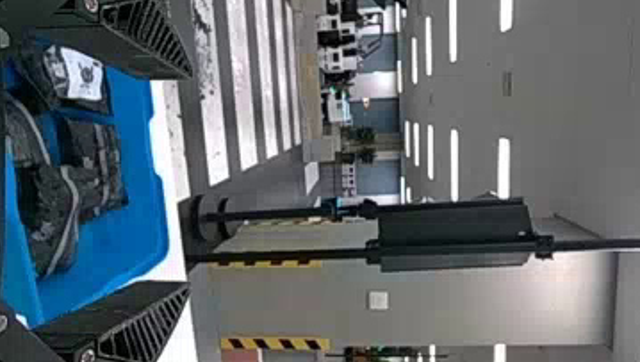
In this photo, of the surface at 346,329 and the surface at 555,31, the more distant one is the surface at 555,31.
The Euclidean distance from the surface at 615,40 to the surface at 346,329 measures 2.57 m.
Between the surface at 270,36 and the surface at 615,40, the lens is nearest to the surface at 615,40.
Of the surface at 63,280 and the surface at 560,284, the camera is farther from the surface at 560,284.
